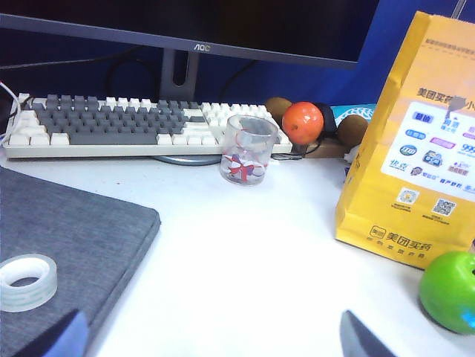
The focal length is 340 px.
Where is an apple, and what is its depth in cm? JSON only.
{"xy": [448, 290], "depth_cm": 33.9}
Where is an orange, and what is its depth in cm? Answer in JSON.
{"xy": [302, 123], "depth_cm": 61.4}
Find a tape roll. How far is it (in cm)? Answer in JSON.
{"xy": [27, 281], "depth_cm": 27.6}
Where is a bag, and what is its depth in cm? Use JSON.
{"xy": [415, 149], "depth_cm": 36.7}
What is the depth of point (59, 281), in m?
0.289
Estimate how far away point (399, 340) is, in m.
0.337
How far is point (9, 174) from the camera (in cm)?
39.6
